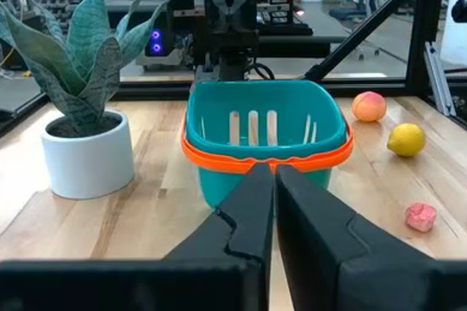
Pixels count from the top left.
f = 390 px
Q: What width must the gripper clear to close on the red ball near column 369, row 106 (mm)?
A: Roughly 52 mm
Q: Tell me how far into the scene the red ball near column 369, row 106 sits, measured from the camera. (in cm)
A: Roughly 62 cm
